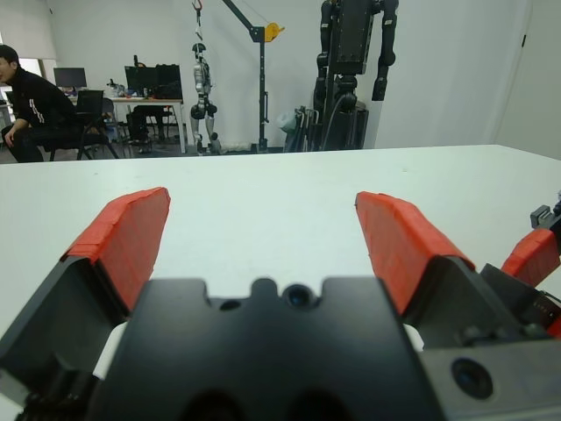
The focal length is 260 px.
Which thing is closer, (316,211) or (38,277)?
(38,277)

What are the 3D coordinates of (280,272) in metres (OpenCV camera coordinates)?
(0.015, 0.048, 0.241)

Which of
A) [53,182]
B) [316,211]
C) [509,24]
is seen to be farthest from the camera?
[509,24]

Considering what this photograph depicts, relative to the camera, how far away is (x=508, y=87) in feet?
7.87

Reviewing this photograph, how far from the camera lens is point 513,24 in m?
2.15

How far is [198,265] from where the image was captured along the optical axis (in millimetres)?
248

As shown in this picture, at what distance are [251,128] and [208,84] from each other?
1.815 ft

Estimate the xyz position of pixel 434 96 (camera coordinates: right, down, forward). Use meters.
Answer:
(1.560, -1.129, 2.395)

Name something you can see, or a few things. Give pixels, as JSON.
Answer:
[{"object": "seated person", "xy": [31, 101]}]

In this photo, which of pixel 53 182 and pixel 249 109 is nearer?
pixel 53 182

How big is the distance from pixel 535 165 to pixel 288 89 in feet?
6.35

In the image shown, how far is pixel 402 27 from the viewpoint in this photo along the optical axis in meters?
2.13

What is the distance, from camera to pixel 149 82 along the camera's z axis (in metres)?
2.85

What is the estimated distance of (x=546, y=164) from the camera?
0.70 metres

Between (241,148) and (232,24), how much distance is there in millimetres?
953

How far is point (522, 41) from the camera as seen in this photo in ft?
7.28

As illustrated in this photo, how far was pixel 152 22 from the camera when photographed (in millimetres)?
2821

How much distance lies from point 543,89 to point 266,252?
327.6 centimetres
